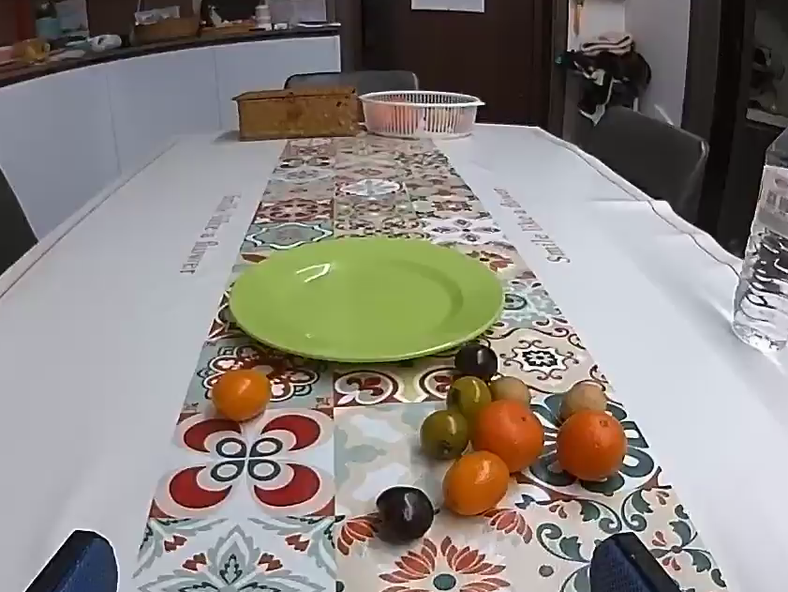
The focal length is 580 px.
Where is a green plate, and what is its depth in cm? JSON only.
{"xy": [336, 299], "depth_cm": 48.5}
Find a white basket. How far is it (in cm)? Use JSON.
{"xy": [394, 113], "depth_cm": 111.6}
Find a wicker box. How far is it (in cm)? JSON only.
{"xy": [310, 109], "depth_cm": 112.5}
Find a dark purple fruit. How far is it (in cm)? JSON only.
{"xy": [404, 511], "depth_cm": 26.8}
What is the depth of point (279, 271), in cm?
51.1
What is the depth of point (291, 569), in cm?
26.4
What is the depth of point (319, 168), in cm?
90.8
